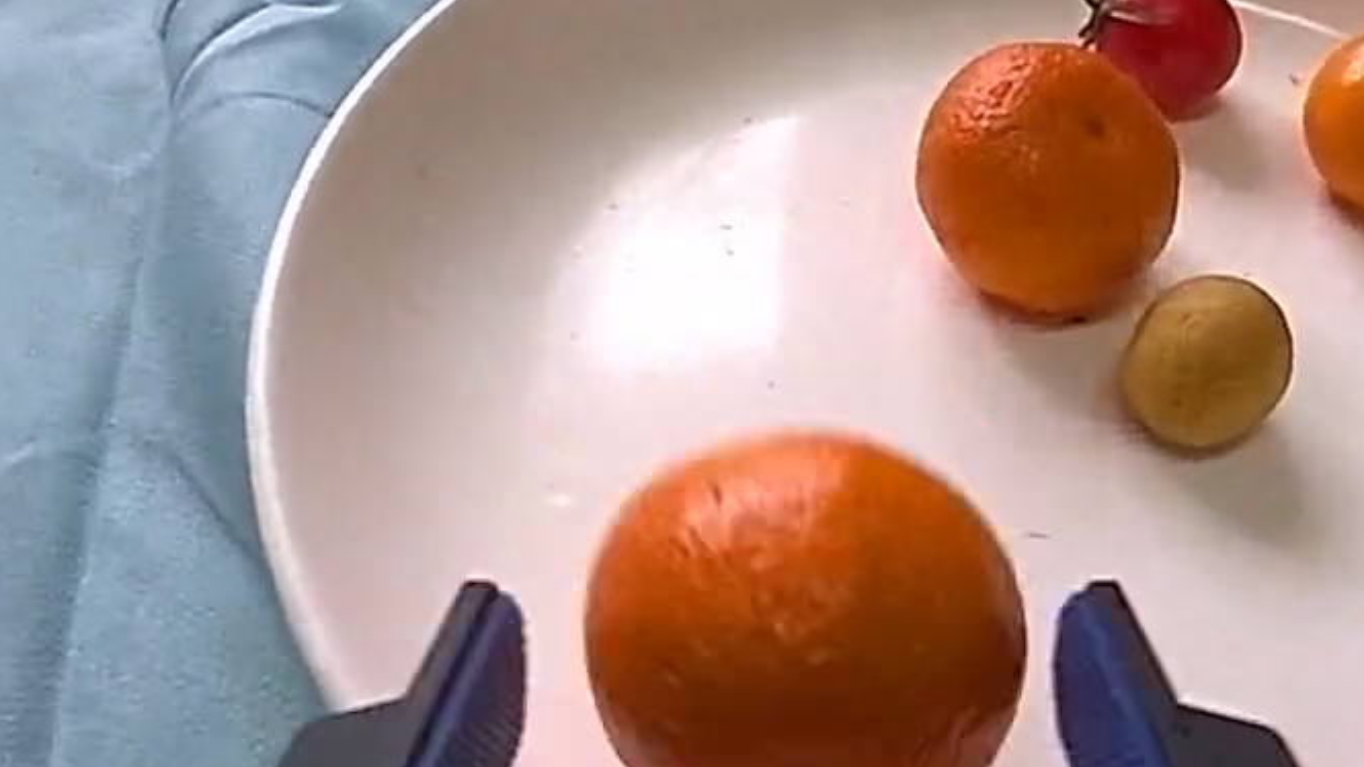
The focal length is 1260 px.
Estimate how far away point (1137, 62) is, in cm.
24.4
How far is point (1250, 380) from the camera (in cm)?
18.4
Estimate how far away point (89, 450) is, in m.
0.183
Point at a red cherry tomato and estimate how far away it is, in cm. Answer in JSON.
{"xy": [1166, 33], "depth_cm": 24.0}
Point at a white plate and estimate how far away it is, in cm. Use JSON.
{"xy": [577, 130], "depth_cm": 22.7}
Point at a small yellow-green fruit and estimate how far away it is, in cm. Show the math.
Pixel: (1205, 361)
Edge pixels: (1169, 450), (1245, 280)
Apparent span = √((1245 - 1169)² + (450 - 280)²) = 186 px
Physical span ≈ 2.9 cm
Distance = focal length × physical span / apparent span = 1260 × 2.9 / 186 = 19.6 cm
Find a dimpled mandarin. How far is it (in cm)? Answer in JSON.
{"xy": [1047, 175], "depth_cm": 19.5}
